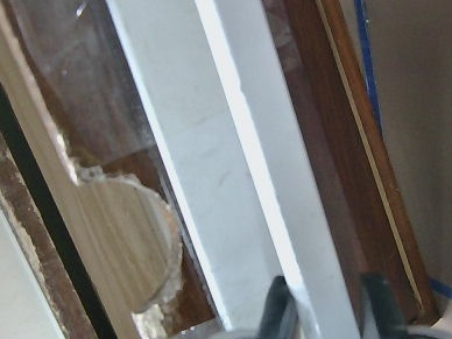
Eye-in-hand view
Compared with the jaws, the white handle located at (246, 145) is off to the left.
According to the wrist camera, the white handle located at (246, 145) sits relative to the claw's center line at 1.9in up.
